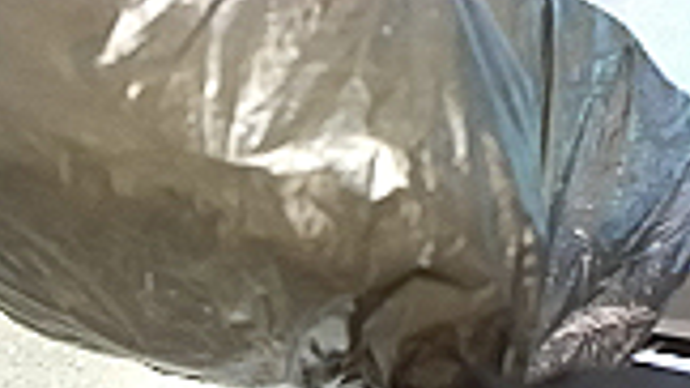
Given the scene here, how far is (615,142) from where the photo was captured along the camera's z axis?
0.435 ft

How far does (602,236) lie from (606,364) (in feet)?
0.171

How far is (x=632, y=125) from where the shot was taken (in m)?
0.135

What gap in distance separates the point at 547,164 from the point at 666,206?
65 mm

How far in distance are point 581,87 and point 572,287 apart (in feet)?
0.217

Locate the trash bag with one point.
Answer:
(232, 198)

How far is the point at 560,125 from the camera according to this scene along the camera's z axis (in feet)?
0.399

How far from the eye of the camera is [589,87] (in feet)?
0.420

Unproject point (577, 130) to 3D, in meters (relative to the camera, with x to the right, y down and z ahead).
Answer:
(0.076, -0.021, 0.125)

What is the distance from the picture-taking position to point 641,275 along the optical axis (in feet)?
0.471

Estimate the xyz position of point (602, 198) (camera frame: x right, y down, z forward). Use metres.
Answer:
(0.087, 0.001, 0.129)

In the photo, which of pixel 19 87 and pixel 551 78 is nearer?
pixel 19 87

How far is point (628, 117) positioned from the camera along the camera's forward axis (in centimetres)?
13.5

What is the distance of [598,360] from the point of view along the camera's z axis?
0.467 ft

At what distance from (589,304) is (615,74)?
8.0cm

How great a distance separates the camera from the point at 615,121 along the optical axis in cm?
13.3

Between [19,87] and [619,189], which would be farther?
[619,189]
